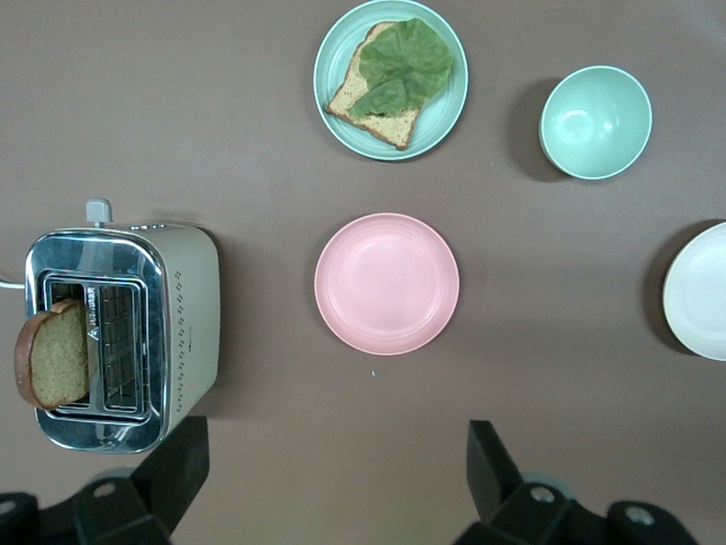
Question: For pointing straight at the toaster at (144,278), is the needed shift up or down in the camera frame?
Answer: Up.

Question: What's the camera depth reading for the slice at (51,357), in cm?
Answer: About 44.2 cm.

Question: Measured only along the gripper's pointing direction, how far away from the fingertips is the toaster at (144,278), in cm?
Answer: About 29.5 cm.

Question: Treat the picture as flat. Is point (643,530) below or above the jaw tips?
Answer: Below.

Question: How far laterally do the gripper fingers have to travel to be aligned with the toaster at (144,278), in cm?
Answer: 22.1 cm left.

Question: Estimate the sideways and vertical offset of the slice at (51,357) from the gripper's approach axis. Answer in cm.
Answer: 31.0 cm left and 4.3 cm down.

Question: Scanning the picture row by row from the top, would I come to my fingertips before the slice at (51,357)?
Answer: No.

